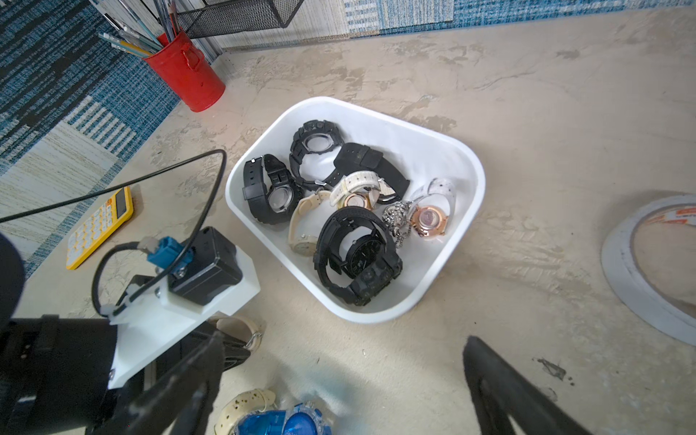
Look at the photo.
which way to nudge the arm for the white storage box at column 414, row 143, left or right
right

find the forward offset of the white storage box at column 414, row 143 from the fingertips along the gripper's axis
around 18.2 centimeters

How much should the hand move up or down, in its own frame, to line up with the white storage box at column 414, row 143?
up by 3.9 centimeters

